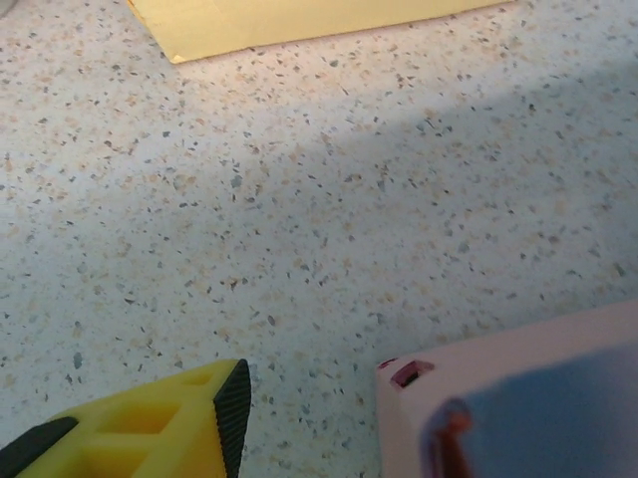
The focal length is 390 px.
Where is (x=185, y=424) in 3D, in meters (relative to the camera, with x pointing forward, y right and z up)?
(0.061, -0.021, -0.030)

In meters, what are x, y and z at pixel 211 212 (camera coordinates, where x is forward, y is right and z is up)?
(0.146, -0.040, 0.010)

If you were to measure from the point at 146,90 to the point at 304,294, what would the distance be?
0.372ft

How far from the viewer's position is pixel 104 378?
0.133 m

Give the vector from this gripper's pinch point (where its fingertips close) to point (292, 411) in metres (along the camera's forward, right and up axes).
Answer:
(0.030, -0.010, -0.021)

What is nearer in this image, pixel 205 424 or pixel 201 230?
pixel 205 424

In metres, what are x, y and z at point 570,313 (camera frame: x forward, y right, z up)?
(0.120, 0.079, -0.023)

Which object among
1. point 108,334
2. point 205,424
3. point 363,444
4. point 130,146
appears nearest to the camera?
point 205,424

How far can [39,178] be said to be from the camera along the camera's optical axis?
0.160m

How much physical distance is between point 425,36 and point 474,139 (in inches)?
1.97

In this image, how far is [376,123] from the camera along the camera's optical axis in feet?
0.483

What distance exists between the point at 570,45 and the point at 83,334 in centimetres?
21.1

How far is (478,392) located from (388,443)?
0.047 meters

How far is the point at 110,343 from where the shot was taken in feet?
0.449

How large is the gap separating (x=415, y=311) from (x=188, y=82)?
131 mm

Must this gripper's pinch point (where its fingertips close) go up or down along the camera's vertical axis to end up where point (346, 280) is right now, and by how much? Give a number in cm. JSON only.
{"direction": "up", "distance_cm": 2.0}

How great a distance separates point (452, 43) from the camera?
15.3cm

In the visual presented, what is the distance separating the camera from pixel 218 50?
0.162 m

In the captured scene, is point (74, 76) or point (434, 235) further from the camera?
point (74, 76)

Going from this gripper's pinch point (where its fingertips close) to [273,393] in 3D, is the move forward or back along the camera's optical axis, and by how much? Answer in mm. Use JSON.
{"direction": "forward", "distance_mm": 32}

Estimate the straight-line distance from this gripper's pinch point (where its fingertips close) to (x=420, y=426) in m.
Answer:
0.025

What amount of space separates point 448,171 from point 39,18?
0.205 m

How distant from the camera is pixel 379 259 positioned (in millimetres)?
133

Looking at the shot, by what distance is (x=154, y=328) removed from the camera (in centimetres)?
13.6

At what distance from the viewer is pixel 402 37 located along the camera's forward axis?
157mm

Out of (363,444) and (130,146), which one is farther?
(130,146)

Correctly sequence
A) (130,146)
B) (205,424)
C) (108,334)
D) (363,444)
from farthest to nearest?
(130,146) → (108,334) → (363,444) → (205,424)
